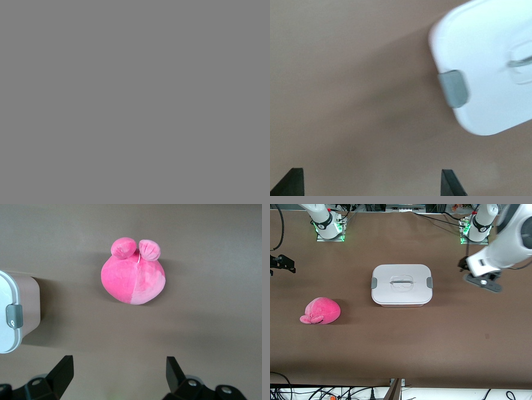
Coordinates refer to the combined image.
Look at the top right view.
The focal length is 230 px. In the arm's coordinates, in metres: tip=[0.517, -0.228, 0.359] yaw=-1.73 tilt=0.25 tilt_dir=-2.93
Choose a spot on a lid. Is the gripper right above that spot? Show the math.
Lid: pixel (519, 60)
Spot straight below the gripper: (367, 63)
Gap right in the picture ≈ 0.251 m
Gap up in the picture ≈ 0.026 m
Picture right, in the arm's axes = (cos(yaw), sin(yaw)) = (cos(-1.73), sin(-1.73)) = (-0.159, -0.987)
Picture up, in the arm's axes = (-sin(yaw), cos(yaw)) = (0.987, -0.159)
Move = gap right × picture right + gap up × picture up = 0.251 × (-0.159, -0.987) + 0.026 × (0.987, -0.159) = (-0.014, -0.252) m
Goal = tip + move = (0.517, -0.228) + (-0.014, -0.252) = (0.503, -0.480) m
Distance to move = √((-0.014)² + (-0.252)²) = 0.252 m
Lined up (within 0.02 m)? 0.252 ≥ 0.02, so no
